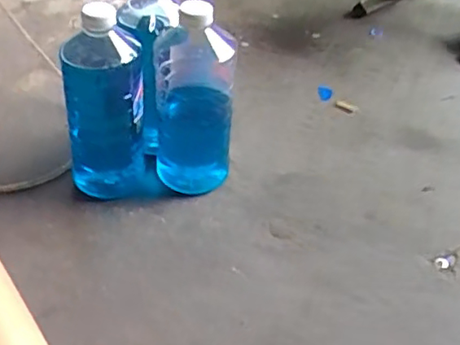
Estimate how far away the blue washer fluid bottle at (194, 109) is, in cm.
75.8
